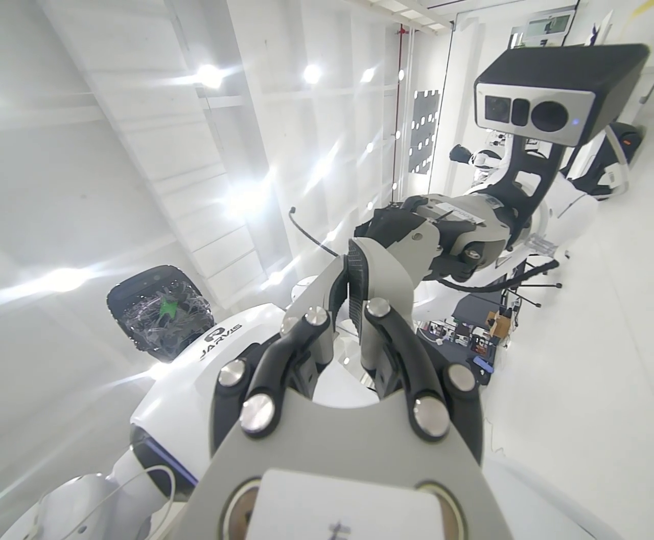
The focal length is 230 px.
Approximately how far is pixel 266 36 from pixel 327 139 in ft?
6.241

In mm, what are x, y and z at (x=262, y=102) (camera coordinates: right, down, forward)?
(-1440, -2558, 3870)

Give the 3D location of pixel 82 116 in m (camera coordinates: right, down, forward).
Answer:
(-3.068, -1.566, 2.624)

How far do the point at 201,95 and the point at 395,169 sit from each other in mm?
5297

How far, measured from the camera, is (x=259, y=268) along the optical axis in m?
4.919

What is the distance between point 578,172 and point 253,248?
4840mm

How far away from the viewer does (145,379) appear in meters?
3.460

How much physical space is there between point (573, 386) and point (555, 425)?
338 millimetres

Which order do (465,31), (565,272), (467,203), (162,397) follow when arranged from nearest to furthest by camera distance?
1. (467,203)
2. (162,397)
3. (565,272)
4. (465,31)

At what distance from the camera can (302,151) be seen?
468.5 centimetres

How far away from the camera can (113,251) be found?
3124 millimetres

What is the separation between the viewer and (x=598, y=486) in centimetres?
117.4

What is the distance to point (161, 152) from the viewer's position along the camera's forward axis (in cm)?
321.5

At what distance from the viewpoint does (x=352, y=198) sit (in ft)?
20.410

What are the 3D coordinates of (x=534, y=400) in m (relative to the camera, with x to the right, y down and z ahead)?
(1.775, 1.406, 2.161)

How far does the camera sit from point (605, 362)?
1461 mm

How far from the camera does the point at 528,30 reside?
4.945 m

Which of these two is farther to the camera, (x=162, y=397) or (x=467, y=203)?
(x=162, y=397)

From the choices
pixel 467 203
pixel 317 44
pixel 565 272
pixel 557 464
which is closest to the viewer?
pixel 467 203

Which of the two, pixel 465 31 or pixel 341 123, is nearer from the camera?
pixel 341 123

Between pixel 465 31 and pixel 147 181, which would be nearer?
pixel 147 181

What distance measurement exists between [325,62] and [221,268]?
14.957 ft

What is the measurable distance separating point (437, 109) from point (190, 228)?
6.868 meters
